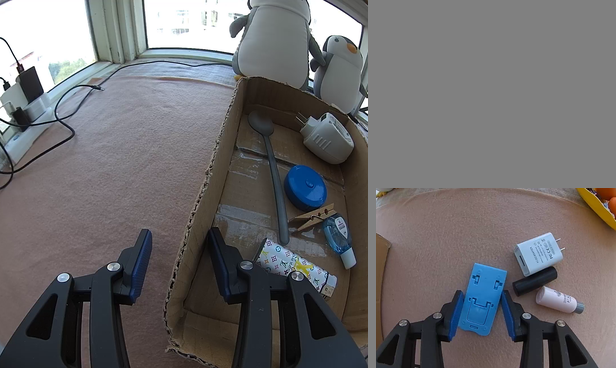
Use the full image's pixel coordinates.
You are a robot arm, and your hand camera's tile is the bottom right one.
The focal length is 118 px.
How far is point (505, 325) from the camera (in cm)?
11.7
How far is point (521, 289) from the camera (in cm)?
11.1
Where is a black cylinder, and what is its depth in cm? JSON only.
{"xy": [535, 281], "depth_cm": 11.2}
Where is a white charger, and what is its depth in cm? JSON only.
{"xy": [538, 254], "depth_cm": 11.0}
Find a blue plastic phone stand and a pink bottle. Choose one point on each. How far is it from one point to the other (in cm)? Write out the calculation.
Blue plastic phone stand: pixel (484, 292), depth ~ 12.0 cm
Pink bottle: pixel (557, 300), depth ~ 10.0 cm
Difference across the image ~ 7.7 cm
Depth difference = 12.0 - 10.0 = 2.0 cm
Total distance = sqrt(difference across the image**2 + depth difference**2) = sqrt(7.7**2 + 2.0**2) = 8.0 cm
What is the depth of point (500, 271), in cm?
12.3
